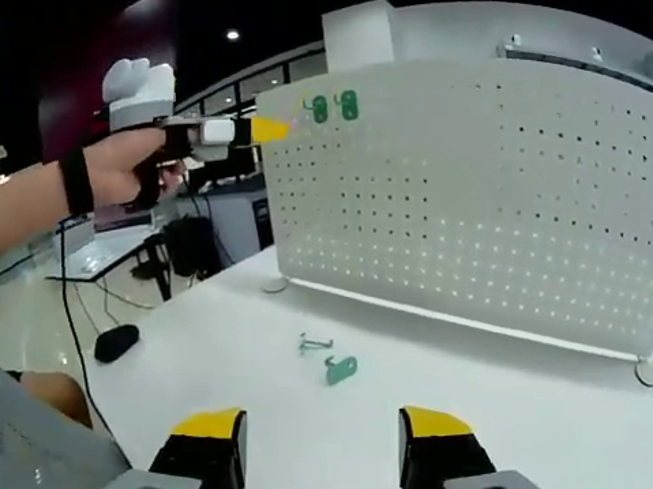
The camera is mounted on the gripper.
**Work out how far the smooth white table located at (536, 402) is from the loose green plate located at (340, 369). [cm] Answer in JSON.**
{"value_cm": 24.1}

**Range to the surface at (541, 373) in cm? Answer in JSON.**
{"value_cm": 26.0}

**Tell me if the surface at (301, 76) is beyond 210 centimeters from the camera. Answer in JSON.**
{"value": true}

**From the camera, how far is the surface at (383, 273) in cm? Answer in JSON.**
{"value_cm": 44.5}

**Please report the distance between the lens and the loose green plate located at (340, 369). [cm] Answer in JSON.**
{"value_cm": 30.9}

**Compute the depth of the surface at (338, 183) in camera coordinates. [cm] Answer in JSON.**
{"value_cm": 43.8}

